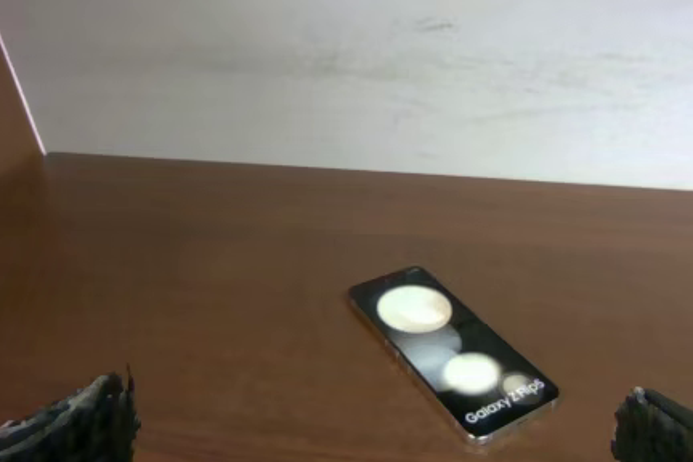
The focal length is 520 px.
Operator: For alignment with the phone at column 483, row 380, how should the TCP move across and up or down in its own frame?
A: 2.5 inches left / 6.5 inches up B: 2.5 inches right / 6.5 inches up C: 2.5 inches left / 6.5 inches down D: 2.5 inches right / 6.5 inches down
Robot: D
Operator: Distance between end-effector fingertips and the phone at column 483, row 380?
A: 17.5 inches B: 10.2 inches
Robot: B
